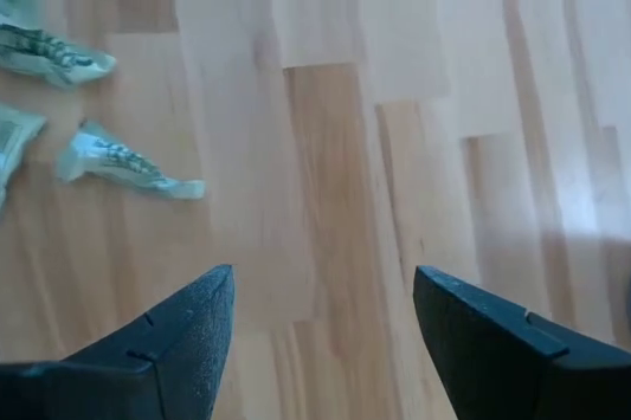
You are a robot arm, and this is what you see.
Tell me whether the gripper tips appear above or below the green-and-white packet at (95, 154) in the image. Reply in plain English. The gripper tips appear below the green-and-white packet at (95, 154) in the image.
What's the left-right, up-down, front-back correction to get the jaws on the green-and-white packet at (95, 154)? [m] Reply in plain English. The green-and-white packet at (95, 154) is 0.084 m left, 0.026 m up and 0.047 m forward.
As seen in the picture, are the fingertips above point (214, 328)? Yes.
